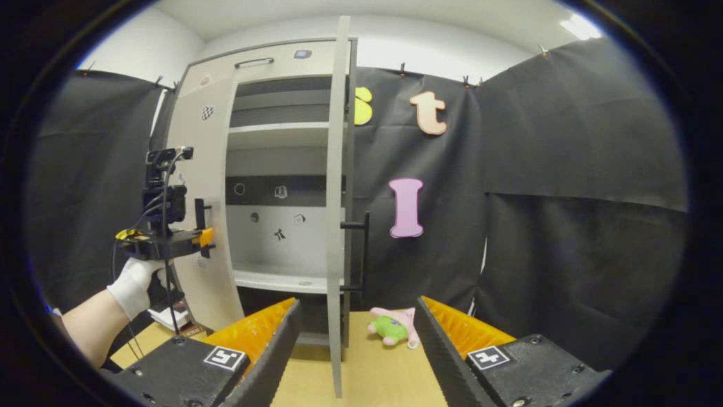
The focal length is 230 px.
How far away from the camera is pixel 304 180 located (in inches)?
32.76

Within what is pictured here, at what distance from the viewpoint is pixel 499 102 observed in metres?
0.902

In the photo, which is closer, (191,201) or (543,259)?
(191,201)

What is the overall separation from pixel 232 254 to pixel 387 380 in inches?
32.98

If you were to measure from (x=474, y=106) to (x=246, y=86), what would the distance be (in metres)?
1.180

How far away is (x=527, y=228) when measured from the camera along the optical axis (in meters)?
0.796

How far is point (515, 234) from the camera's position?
0.870m

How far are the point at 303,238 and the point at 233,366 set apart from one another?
827 millimetres

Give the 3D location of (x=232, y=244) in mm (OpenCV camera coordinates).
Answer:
(-547, 192, 813)

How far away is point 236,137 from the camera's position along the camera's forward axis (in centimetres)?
51.8

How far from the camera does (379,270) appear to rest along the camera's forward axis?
110.0 cm

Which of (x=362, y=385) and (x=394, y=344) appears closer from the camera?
(x=362, y=385)

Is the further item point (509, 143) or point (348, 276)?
point (509, 143)

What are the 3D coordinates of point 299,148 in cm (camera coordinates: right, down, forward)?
(-23.5, -24.3, 80.9)

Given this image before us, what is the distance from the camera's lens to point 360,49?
1030 millimetres

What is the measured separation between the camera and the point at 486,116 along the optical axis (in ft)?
3.398

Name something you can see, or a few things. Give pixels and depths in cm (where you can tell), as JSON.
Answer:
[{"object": "light wooden tabletop", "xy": [367, 392]}, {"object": "small plush toy", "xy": [395, 326], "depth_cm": 75.3}, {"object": "shoe cabinet", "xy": [270, 169], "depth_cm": 80.9}]

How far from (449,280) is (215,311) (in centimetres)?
115.4
